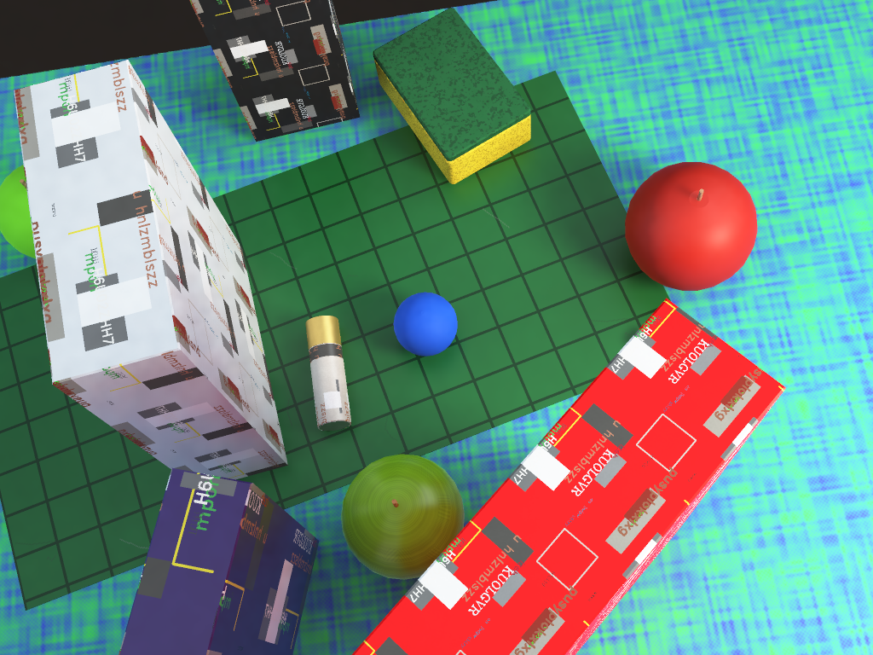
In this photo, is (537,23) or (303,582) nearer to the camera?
(303,582)

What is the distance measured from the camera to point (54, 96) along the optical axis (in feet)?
1.668

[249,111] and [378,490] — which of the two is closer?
[378,490]

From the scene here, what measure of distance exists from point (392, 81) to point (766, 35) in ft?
0.865

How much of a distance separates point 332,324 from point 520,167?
16.9 cm

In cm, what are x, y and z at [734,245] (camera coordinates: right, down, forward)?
(17.4, -4.8, 62.5)

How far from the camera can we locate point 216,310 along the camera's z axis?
0.566m

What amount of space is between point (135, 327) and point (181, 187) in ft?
0.399

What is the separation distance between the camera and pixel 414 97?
0.703 m

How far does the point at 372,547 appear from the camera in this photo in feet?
1.920

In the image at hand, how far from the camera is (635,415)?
0.368 meters

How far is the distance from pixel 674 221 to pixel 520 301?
0.116 meters

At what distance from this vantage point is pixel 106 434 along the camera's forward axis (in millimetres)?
679

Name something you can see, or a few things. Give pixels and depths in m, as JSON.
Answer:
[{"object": "ball", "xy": [425, 324], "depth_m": 0.646}, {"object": "sponge", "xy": [453, 95], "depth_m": 0.701}]

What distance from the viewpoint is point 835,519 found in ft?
2.050

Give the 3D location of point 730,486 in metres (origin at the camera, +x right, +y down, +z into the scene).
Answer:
(0.175, 0.095, 0.636)

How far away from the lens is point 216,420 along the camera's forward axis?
1.811 ft

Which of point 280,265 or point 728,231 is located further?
point 280,265
